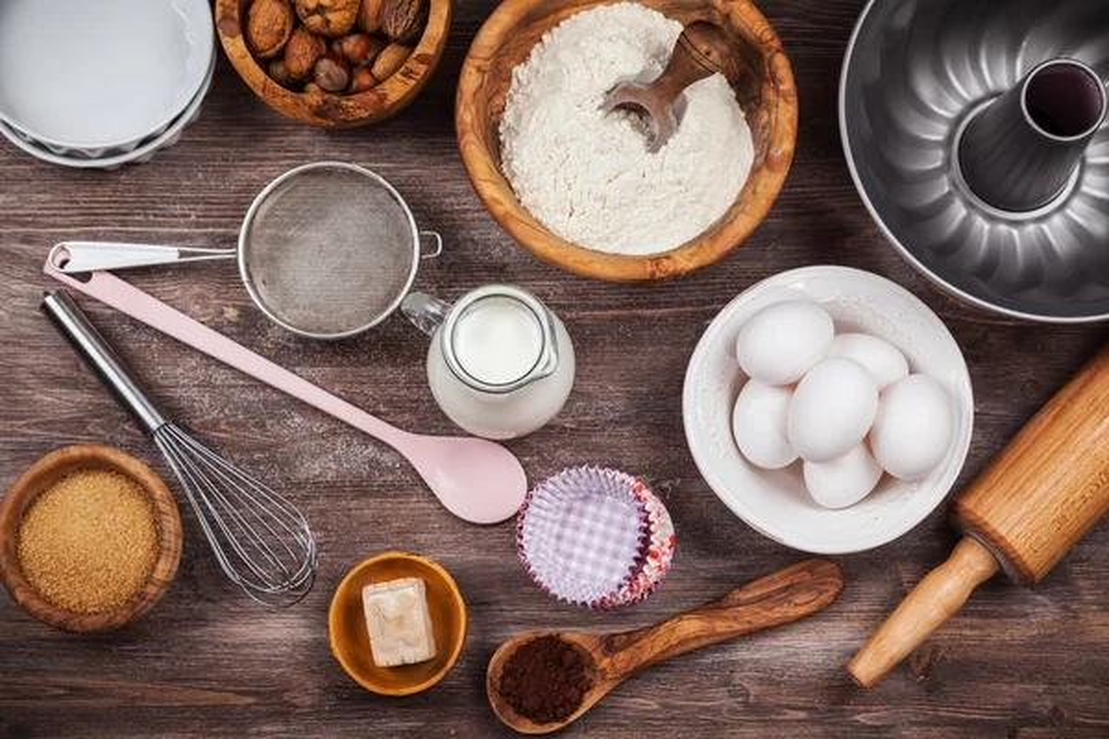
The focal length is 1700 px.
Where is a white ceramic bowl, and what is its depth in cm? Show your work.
Location: (786, 484)
Endpoints: (764, 533), (886, 281)
Span in pixels = √((886 − 764)² + (533 − 281)²) = 280 px
Physical span ≈ 15.1 cm
Distance from the camera = focal length × physical span ÷ span in pixels = 1700 × 15.1 ÷ 280 = 91.7 cm
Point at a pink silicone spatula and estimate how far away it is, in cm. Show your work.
Location: (433, 457)
Endpoints: (48, 261), (522, 501)
Span in pixels = √((522 − 48)² + (501 − 261)²) = 531 px
Physical span ≈ 30.1 cm
Distance from the camera = focal length × physical span ÷ span in pixels = 1700 × 30.1 ÷ 531 = 96.4 cm
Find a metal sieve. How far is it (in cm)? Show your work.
Location: (304, 252)
Endpoints: (52, 259), (440, 248)
Span in pixels = √((440 − 52)² + (259 − 248)²) = 388 px
Physical span ≈ 22.0 cm
Distance from the camera = focal length × physical span ÷ span in pixels = 1700 × 22.0 ÷ 388 = 96.4 cm
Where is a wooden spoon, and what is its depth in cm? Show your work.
Location: (679, 634)
Endpoints: (490, 701), (841, 575)
Span in pixels = √((841 − 490)² + (701 − 575)²) = 373 px
Physical span ≈ 20.8 cm
Distance from the camera = focal length × physical span ÷ span in pixels = 1700 × 20.8 ÷ 373 = 94.8 cm
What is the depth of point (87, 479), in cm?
93.4
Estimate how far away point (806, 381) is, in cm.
87.5
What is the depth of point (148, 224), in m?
0.975
